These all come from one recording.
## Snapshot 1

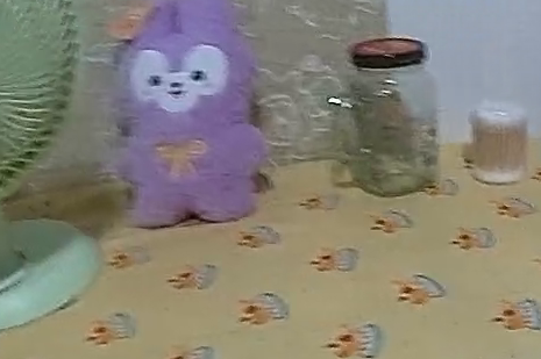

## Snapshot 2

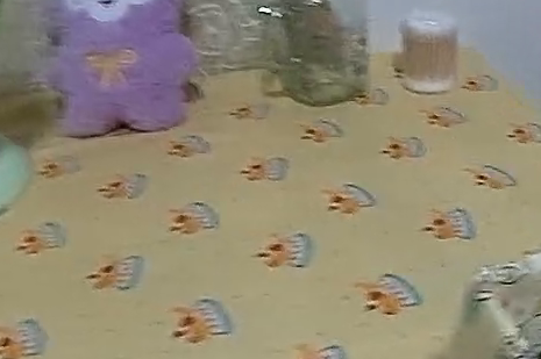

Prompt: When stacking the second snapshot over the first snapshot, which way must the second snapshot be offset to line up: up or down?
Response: down

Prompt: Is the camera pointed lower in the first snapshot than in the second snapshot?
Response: no

